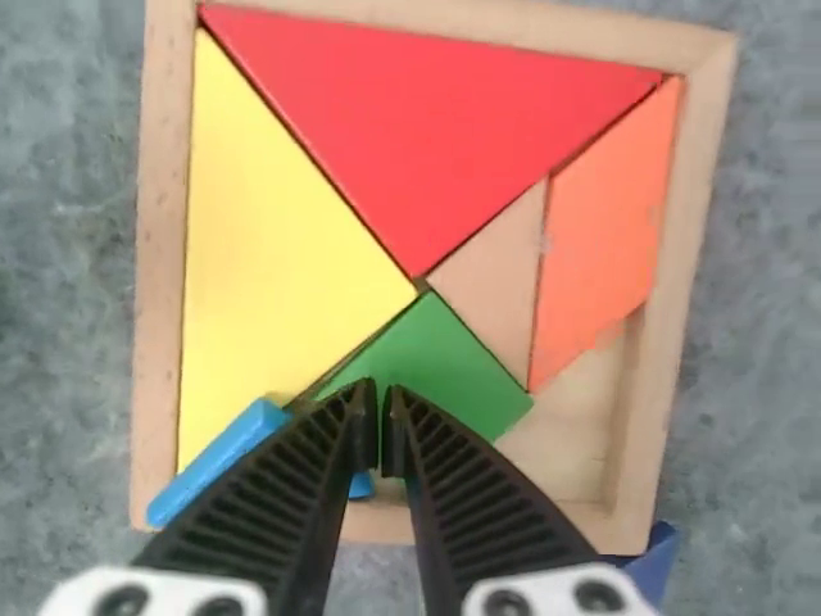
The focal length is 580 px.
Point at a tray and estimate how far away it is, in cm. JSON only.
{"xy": [159, 191], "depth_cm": 12.3}
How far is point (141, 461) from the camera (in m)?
0.129
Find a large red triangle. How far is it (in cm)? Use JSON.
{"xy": [436, 141], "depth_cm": 12.6}
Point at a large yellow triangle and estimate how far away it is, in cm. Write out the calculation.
Location: (276, 284)
Opposite edges: (187, 250), (388, 259)
Apparent span = sqrt((388 - 187)^2 + (259 - 250)^2) = 201 px
Real span ≈ 4.3 cm
Depth = focal length * real span / apparent span = 580 * 4.3 / 201 = 12.4 cm
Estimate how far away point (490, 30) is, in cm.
12.4
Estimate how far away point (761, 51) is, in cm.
14.0
